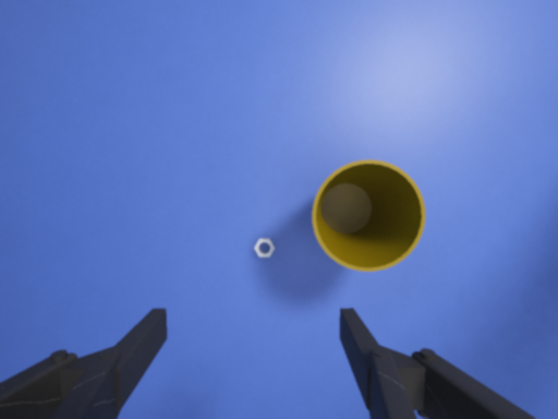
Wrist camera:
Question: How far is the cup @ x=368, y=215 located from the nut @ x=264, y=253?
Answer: 120 millimeters

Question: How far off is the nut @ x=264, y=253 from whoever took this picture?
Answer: 359 millimeters

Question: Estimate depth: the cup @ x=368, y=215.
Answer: 356 millimeters

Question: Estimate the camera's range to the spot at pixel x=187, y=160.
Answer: 365 millimeters

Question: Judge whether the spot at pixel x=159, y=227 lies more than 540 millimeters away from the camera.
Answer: no

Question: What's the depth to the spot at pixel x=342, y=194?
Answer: 356 millimeters

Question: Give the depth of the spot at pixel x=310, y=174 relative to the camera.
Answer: 360 millimeters

